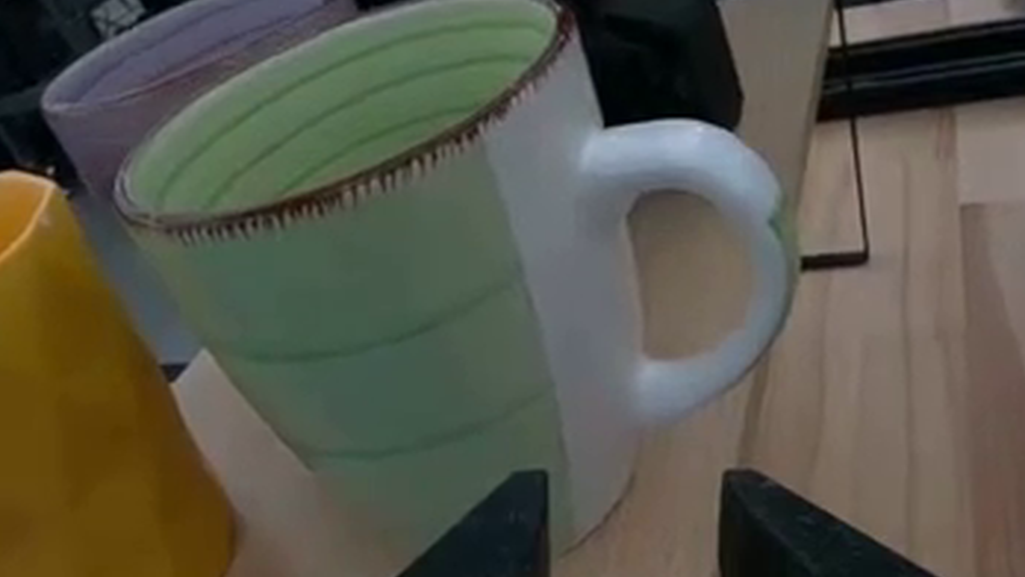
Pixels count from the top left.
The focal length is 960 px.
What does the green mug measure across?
10.5 cm.
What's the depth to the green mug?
14.0 cm.
